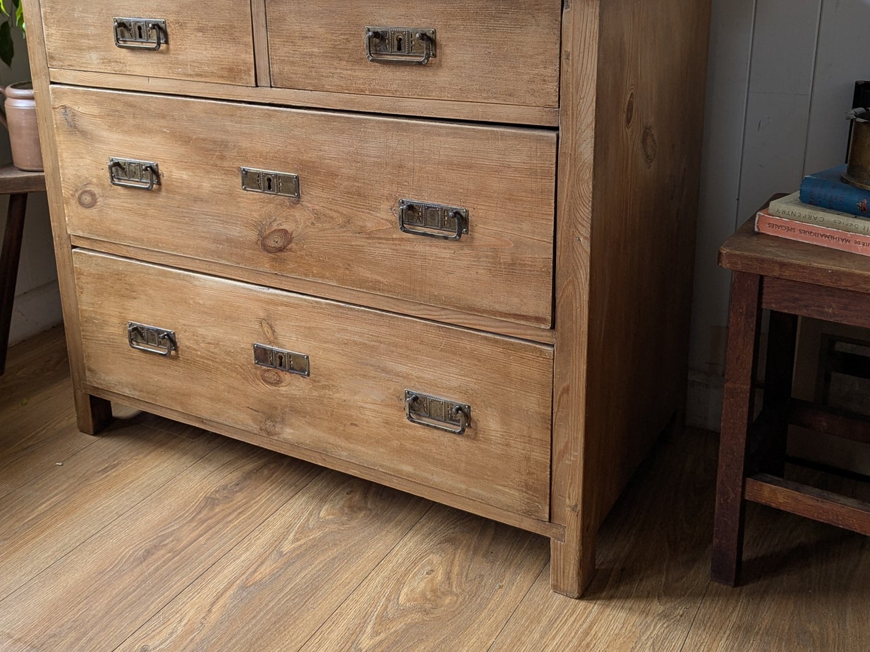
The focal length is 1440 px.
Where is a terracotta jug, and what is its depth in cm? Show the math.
Location: (19, 122)
Edges: (9, 86), (33, 171)
Apparent span = √((33 - 9)² + (171 - 86)²) = 88 px
Physical span ≈ 16.3 cm
Depth = focal length × physical span / apparent span = 1440 × 16.3 / 88 = 266.7 cm
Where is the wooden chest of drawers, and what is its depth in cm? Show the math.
Location: (385, 203)
Edges: (40, 104), (690, 288)
Apparent span = √((690 - 40)² + (288 - 104)²) = 676 px
Physical span ≈ 96.6 cm
Depth = focal length × physical span / apparent span = 1440 × 96.6 / 676 = 205.8 cm
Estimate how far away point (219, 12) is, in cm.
208.0
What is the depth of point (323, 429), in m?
2.191
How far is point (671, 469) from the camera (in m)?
2.320
